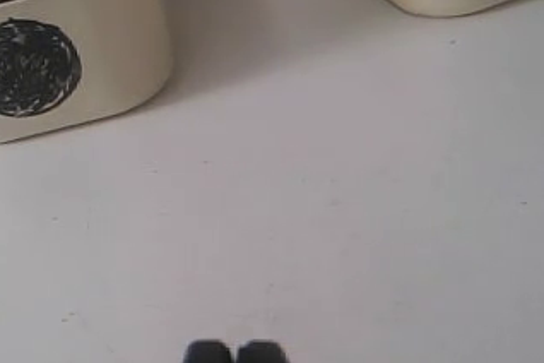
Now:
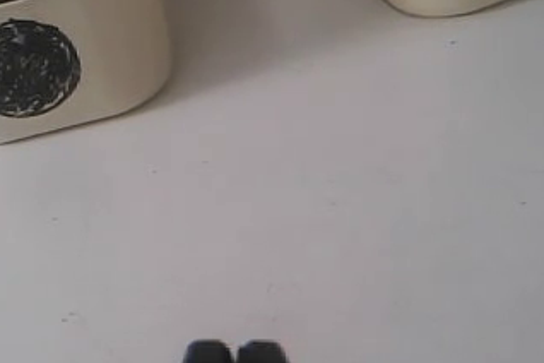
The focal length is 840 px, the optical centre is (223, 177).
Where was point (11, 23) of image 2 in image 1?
[11, 22]
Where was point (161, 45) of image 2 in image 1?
[162, 45]
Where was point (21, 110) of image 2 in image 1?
[21, 109]
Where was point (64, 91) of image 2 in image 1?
[64, 90]
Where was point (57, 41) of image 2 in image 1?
[57, 41]
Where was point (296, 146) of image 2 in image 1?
[299, 146]
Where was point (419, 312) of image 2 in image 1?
[424, 313]
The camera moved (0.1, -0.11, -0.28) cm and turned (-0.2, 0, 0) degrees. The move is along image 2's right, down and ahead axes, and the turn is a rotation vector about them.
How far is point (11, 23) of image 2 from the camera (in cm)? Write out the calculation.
In image 1: (11, 22)
Lens distortion: small
Corrected for the turn = (11, 22) rotated by (0.2, 0, 0) degrees = (11, 19)
Disparity in y = 19 - 23 = -4 px, too small to triangulate
Depth by eye ≈ 47.2 cm
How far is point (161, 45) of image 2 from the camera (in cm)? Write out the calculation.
In image 1: (162, 45)
Lens distortion: small
Corrected for the turn = (162, 45) rotated by (0.2, 0, 0) degrees = (162, 42)
Disparity in y = 42 - 45 = -3 px, too small to triangulate
Depth by eye ≈ 53.0 cm
